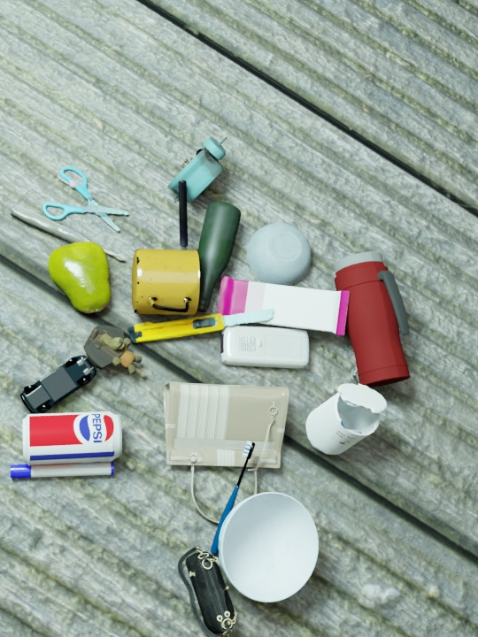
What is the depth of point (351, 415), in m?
1.135
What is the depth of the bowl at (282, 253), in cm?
128.5
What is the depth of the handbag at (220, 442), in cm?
117.6
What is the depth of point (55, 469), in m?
1.124
